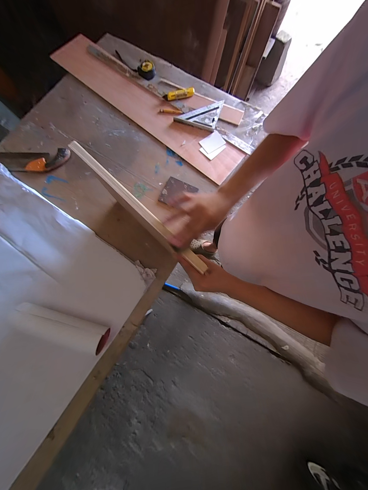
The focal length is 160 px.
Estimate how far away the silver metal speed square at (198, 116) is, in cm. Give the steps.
Endpoints: (173, 120), (224, 103)
Real size ~ 23.5 cm
Size in pixels = sqrt((224 - 173)**2 + (120 - 103)**2) = 54 px
Distance from the camera = focal length * real size / size in pixels = 160 * 23.5 / 54 = 69.6 cm
